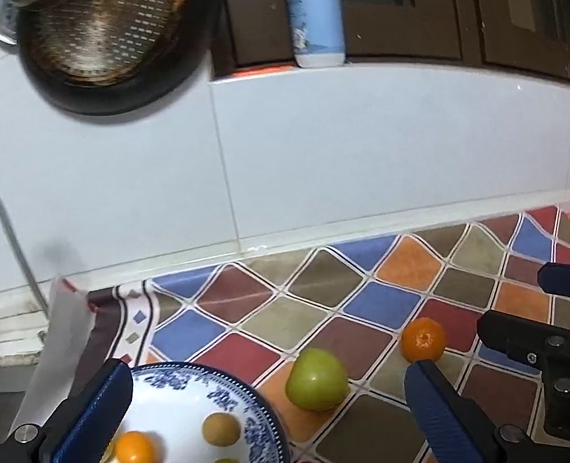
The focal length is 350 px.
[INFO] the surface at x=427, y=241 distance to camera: 41.3 centimeters
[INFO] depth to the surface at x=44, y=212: 34.8 centimeters
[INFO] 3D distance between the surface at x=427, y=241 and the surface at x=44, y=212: 47.9 centimeters
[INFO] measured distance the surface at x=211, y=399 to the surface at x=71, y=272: 26.8 centimeters
